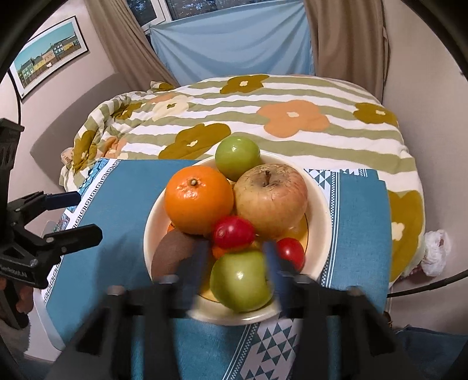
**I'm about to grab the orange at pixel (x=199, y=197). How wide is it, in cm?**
5.9 cm.

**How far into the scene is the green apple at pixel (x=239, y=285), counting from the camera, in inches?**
4.7 in.

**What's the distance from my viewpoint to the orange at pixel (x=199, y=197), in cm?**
13.2 cm.

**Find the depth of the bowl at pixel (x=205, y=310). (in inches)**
5.2 in.

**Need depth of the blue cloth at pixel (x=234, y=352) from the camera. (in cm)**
12.6 cm.

